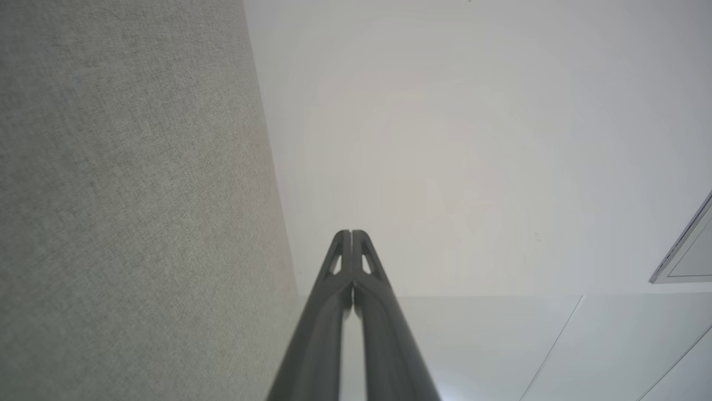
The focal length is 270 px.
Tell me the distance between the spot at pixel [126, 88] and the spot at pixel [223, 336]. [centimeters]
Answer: 22.1 centimeters.
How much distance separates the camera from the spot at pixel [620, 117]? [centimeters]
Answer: 46.3 centimeters.
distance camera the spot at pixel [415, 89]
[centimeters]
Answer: 47.3 centimeters.
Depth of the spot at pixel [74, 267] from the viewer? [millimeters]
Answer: 129 millimeters.
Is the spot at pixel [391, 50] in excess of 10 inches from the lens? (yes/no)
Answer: Yes.
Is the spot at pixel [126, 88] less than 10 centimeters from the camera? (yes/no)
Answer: No.
